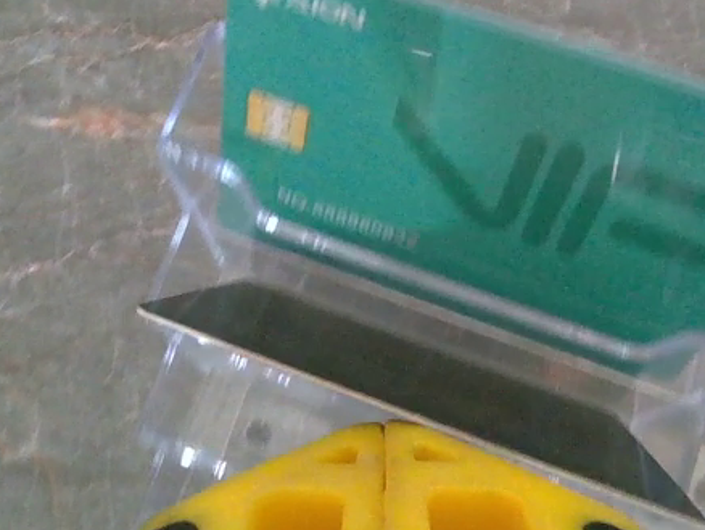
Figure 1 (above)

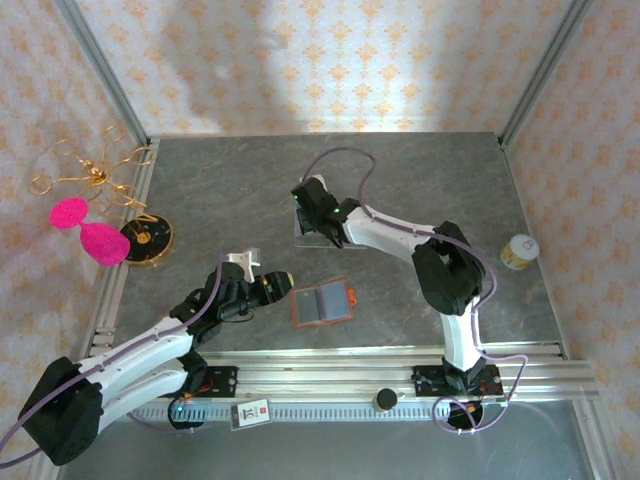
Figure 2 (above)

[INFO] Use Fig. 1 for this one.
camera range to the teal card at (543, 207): 9.8 centimeters
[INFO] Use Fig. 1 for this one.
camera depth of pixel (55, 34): 21.5 centimeters
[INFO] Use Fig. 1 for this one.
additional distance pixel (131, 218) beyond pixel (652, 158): 11.3 centimeters
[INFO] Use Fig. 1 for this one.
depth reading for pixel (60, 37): 21.5 centimeters
